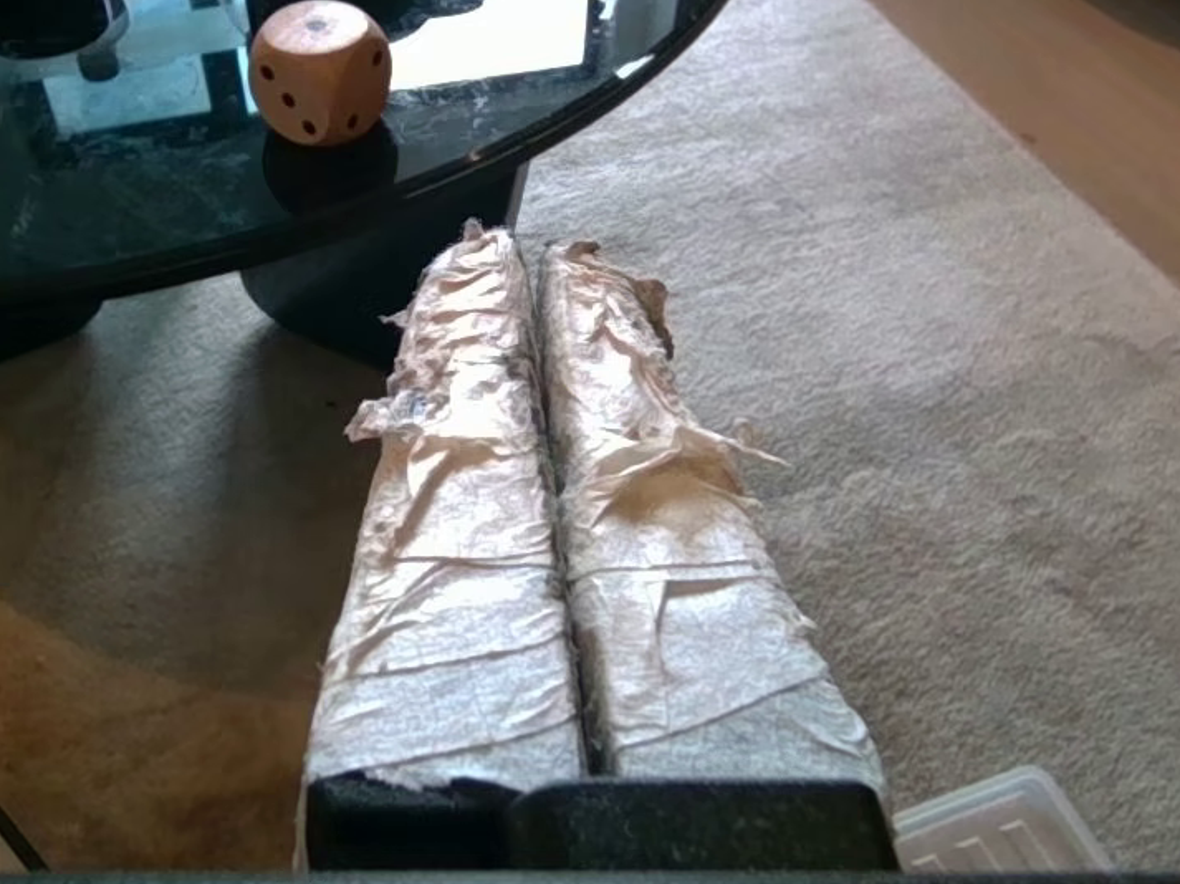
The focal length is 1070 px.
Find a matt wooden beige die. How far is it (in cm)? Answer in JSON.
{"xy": [320, 52], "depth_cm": 46.8}
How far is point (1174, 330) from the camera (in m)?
1.019
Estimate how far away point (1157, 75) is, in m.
1.320
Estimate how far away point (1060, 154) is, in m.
1.214
